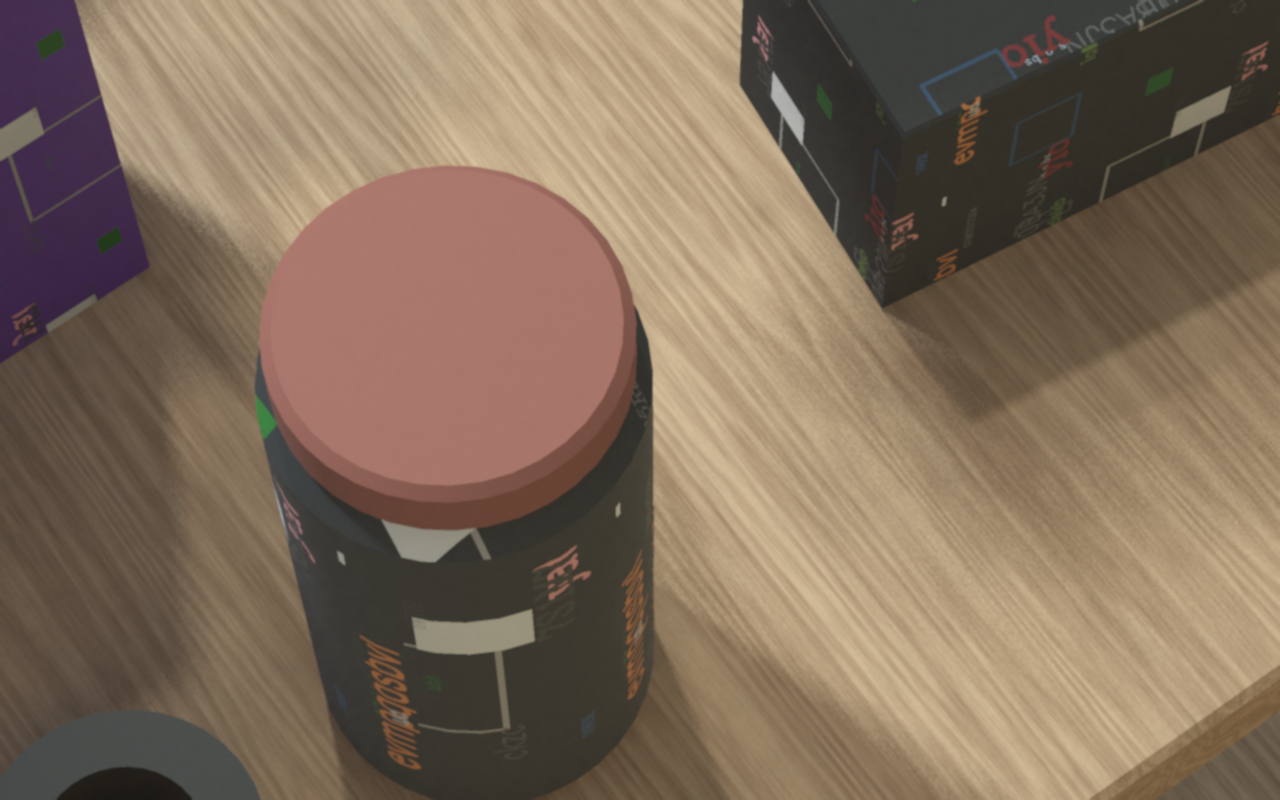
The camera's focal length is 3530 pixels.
<question>how far away is pixel (1140, 745) from the camera in this shot
Measure in centimeters. Reply in plain English.</question>
<answer>Estimated at 68.3 centimeters.</answer>
<question>Between pixel (950, 104) and pixel (508, 533), which is nearer the lens? Reply in plain English.</question>
<answer>Pixel (508, 533).</answer>
<question>is the camera less than 20 centimeters away from the jar seen at (465, 478)
Answer yes or no.</question>
<answer>no</answer>
<question>Estimate the distance that separates the jar seen at (465, 478) and pixel (1107, 124). Measure in centimeters. Reply in plain English.</question>
<answer>Best guess: 20.6 centimeters.</answer>
<question>Quick one: pixel (1107, 124) or pixel (545, 617), which is farther out from the camera? Reply in plain English.</question>
<answer>It's pixel (1107, 124).</answer>
<question>From this vantage point, how far off is pixel (1008, 595), in centimeters? Reply in plain English.</question>
<answer>I'd say 69.6 centimeters.</answer>
<question>What is the depth value of pixel (21, 33), in centimeters? Reply in plain English.</question>
<answer>Estimated at 63.2 centimeters.</answer>
<question>Please estimate how far pixel (508, 533) lies from pixel (950, 104). Measure in centimeters. Reply in plain English.</question>
<answer>Roughly 14.8 centimeters.</answer>
